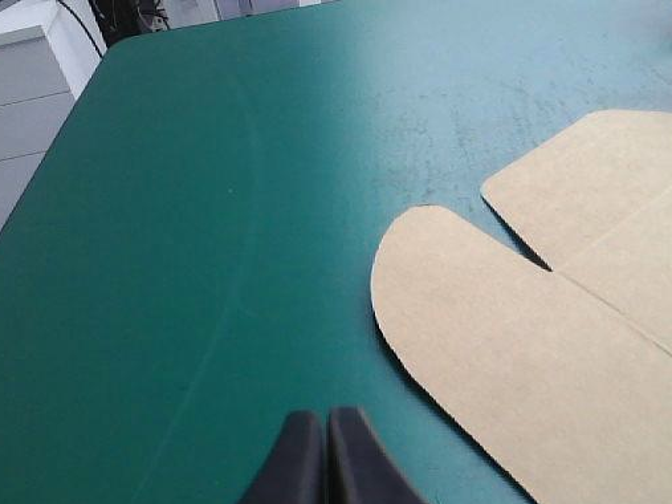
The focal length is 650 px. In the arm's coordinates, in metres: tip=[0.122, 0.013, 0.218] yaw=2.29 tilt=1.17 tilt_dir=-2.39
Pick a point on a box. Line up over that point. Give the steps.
Box: pixel (508, 360)
Going straight down, the gripper lands: below the image
Gap right in the image: about 0.078 m
Gap up in the image: about 0.139 m
Image right, in the arm's axes = (cos(yaw), sin(yaw)) = (cos(2.29), sin(2.29)) = (-0.659, 0.752)
Image up, in the arm's axes = (-sin(yaw), cos(yaw)) = (-0.752, -0.659)
Move = gap right * image right + gap up * image up = 0.078 * (-0.659, 0.752) + 0.139 * (-0.752, -0.659) = (-0.156, -0.033) m
New position = tip + move = (0.122, 0.013) + (-0.156, -0.033) = (-0.034, -0.020) m
Distance to move = sqrt((-0.156)^2 + (-0.033)^2) = 0.159 m
Lined up to begin with (within 0.02 m)? 0.159 >= 0.02, so no
